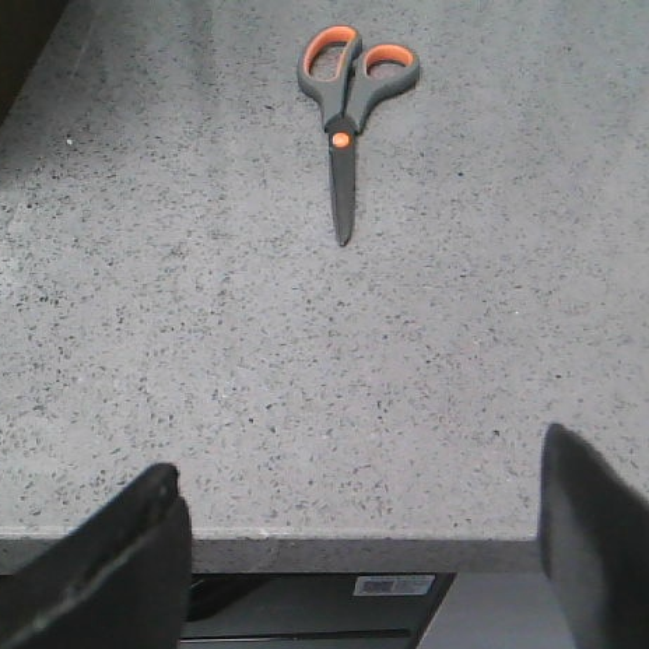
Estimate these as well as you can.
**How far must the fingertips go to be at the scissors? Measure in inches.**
14.1

